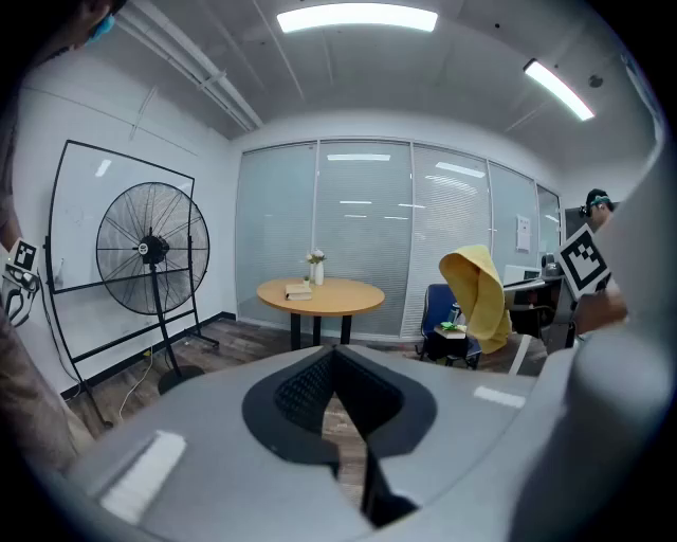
I wonder if the surface at (x=459, y=255) is further away from the camera than the surface at (x=351, y=152).
Answer:
Nope
I wonder if the surface at (x=463, y=277) is further away from the camera than the surface at (x=412, y=353).
Answer:
Nope
Give an estimate of the distance between the surface at (x=463, y=277) and the surface at (x=432, y=163).
Answer:
I'd say 6.8 ft.
Say the depth of the surface at (x=432, y=163).
Answer:
It's roughly 5.0 ft from the lens.
For this image, determine the depth of the surface at (x=350, y=216).
Answer:
Roughly 5.6 ft.
Is the surface at (x=253, y=272) less than 10 ft away from where the picture was taken?
Answer:
Yep
Measure the straight-line distance from the surface at (x=350, y=216) to the surface at (x=351, y=152).
Answer:
Roughly 2.6 ft in a straight line.
